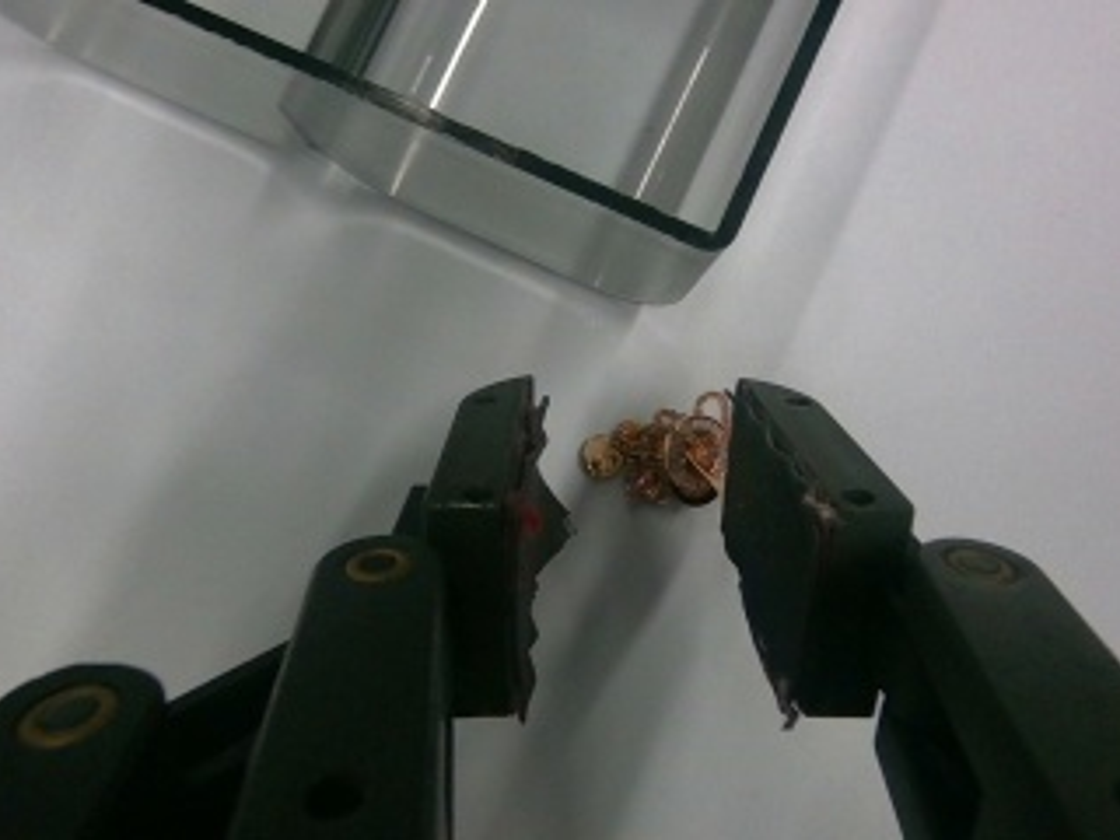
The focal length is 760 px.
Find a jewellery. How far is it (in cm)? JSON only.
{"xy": [663, 453], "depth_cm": 12.4}
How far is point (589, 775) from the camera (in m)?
0.12
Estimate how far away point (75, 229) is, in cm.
12.9
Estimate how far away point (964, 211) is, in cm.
12.9
